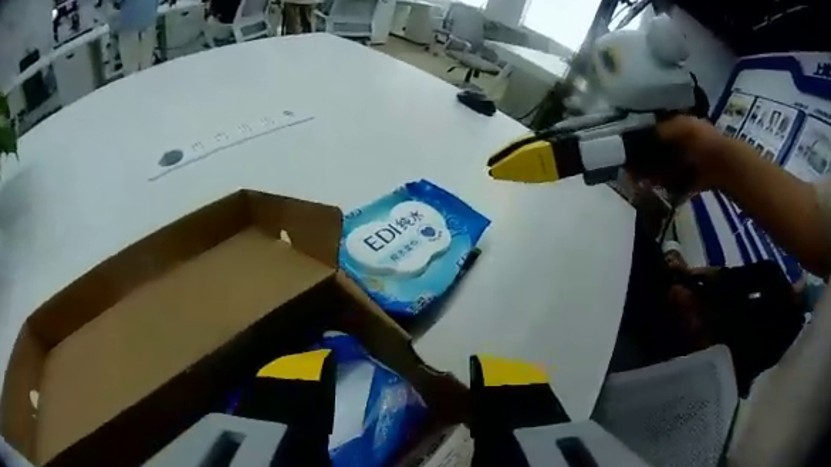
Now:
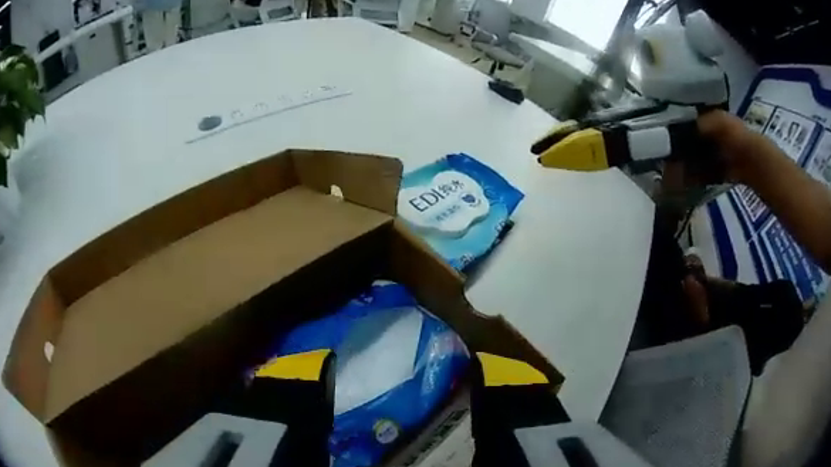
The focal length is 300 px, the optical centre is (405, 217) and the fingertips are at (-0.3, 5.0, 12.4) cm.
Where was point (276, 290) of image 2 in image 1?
[235, 343]
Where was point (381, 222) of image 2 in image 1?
[325, 275]
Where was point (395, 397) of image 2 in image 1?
[346, 452]
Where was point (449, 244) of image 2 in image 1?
[406, 285]
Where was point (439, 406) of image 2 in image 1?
[394, 458]
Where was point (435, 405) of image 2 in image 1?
[389, 457]
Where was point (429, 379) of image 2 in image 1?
[382, 433]
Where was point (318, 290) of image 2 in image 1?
[268, 346]
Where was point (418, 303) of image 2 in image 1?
[369, 353]
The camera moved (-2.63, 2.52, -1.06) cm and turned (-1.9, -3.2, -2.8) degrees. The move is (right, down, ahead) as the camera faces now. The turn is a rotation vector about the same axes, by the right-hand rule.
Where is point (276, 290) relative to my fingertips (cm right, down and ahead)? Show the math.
In image 1: (235, 343)
Lens distortion: too large to triangulate
Depth ≈ 14.8 cm
Right of the camera ≈ -7.0 cm
Down from the camera ≈ 3.9 cm
From the fingertips = (right, down, depth) - fingertips = (-7.0, 3.9, 14.8) - (-0.3, 5.0, 12.4) = (-6.7, -1.1, 2.4) cm
Would the fingertips close on that exact spot? no
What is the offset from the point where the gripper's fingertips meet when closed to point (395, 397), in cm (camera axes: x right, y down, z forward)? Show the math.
In image 1: (346, 452)
Lens distortion: too large to triangulate
Depth ≈ 14.3 cm
Right of the camera ≈ -0.5 cm
Down from the camera ≈ 9.8 cm
From the fingertips = (right, down, depth) - fingertips = (-0.5, 9.8, 14.3) - (-0.3, 5.0, 12.4) = (-0.2, 4.8, 1.9) cm
Would the fingertips close on that exact spot? no
